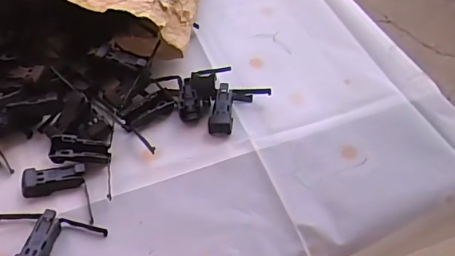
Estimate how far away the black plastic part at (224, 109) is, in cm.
41.8
